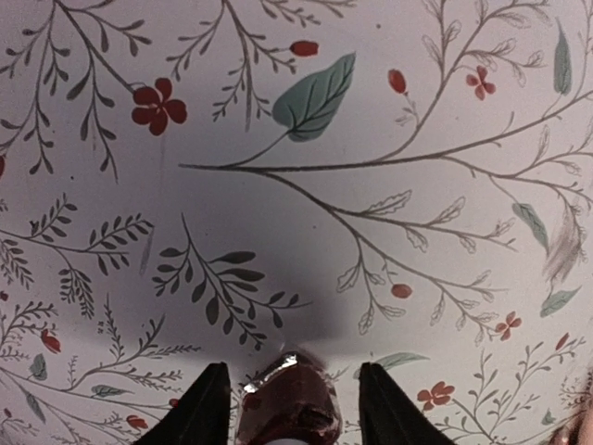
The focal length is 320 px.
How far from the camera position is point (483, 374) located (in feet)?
0.392

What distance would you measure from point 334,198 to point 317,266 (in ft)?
0.076

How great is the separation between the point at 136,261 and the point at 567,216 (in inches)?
6.97

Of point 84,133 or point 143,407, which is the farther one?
point 143,407

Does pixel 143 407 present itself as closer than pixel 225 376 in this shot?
No

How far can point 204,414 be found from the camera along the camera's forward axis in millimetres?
71

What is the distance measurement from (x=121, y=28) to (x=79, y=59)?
0.019 meters

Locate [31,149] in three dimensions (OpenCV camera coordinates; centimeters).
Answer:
(-10.0, -2.6, 9.0)

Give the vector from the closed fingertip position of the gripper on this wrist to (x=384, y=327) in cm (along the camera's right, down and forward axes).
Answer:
(3.4, -1.1, 1.6)

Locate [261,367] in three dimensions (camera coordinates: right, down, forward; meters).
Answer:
(-0.012, 0.057, 0.112)

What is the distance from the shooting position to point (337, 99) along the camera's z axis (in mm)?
92

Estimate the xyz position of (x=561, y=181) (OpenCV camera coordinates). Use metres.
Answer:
(0.114, -0.016, 0.100)

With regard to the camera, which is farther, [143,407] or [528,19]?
[143,407]

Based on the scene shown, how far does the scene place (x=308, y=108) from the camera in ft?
0.302

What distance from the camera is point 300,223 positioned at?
0.328 ft

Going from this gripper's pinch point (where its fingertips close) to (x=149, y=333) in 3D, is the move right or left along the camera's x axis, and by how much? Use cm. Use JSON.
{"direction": "left", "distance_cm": 5.6}

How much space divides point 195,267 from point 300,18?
88 millimetres

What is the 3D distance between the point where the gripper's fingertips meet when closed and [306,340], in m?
0.018

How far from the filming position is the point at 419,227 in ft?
0.333

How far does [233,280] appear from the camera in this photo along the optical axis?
0.339ft

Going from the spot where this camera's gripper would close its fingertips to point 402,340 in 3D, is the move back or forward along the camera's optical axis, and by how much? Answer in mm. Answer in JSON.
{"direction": "forward", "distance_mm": 18}

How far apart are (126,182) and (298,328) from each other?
7.8 centimetres

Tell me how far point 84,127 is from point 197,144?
43mm

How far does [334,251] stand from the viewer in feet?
0.336

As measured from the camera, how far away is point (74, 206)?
9.6cm
